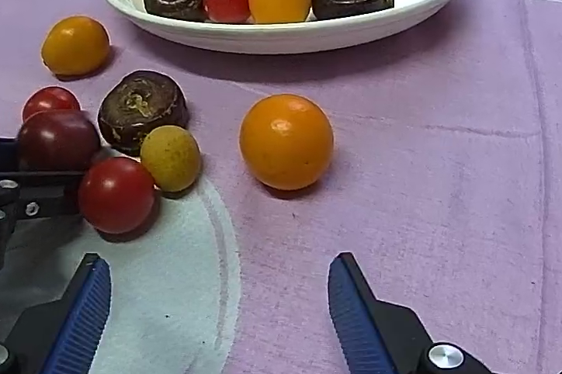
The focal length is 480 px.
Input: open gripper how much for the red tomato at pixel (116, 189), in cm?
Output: roughly 3.1 cm
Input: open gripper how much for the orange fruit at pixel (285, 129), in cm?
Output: roughly 3.6 cm
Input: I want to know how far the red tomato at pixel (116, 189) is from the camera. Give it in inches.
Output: Its depth is about 7.1 in.
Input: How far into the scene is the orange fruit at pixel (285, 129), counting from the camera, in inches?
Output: 7.0 in.
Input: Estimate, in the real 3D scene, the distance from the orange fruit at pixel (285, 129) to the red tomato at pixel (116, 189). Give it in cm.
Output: Just about 6.8 cm.
